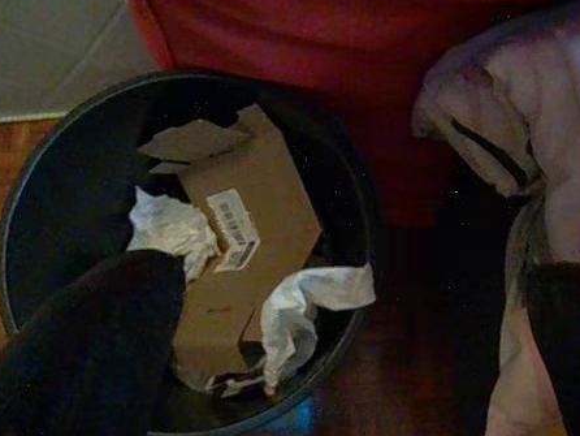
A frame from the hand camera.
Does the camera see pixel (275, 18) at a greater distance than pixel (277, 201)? No.
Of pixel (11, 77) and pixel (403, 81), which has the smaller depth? Pixel (403, 81).
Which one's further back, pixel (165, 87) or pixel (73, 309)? Pixel (165, 87).
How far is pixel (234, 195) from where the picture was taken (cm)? Approx. 49.4 cm.
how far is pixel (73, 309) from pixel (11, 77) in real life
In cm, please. Approx. 64.2 cm.
